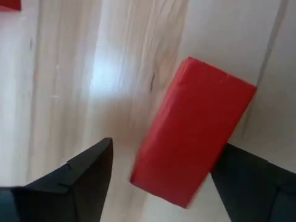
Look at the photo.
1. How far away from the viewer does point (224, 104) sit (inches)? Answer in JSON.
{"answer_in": 3.2}
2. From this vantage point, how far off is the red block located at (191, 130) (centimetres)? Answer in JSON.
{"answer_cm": 8.3}
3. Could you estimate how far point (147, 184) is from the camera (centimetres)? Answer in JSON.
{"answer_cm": 8.9}
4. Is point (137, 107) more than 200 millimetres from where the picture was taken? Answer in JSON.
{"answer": false}
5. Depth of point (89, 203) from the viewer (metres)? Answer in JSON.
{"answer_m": 0.071}
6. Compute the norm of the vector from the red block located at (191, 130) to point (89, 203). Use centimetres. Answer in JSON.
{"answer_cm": 4.8}
